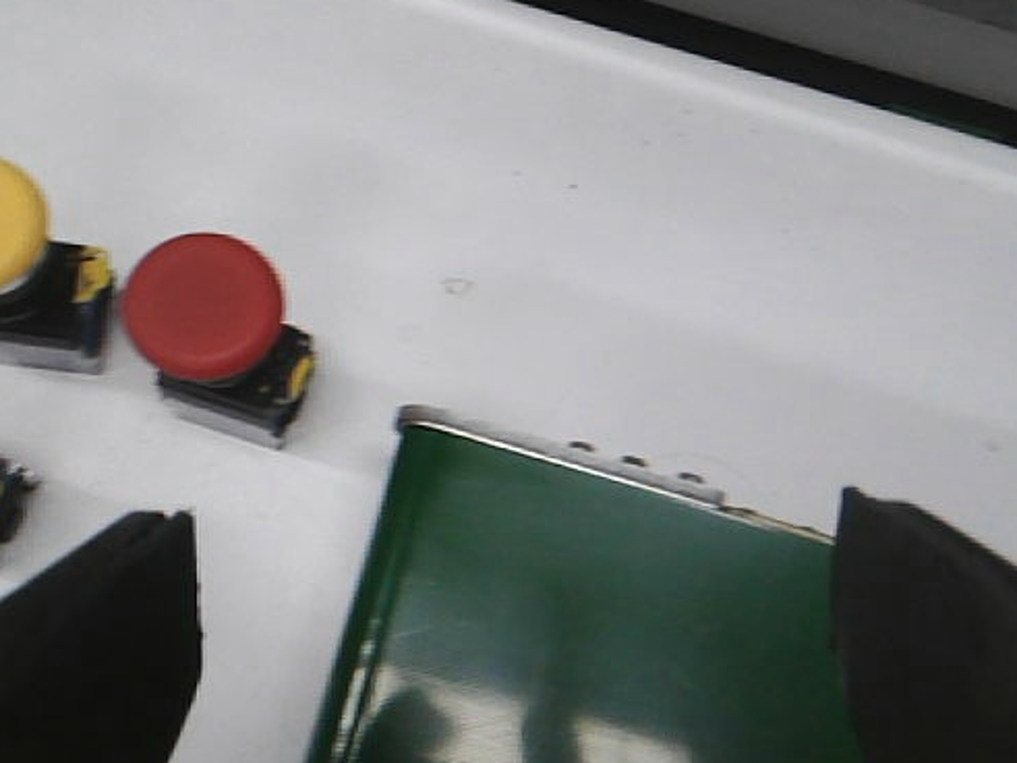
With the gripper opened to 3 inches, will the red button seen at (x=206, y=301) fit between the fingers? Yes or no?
yes
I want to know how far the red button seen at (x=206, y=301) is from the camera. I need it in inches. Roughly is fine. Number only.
10
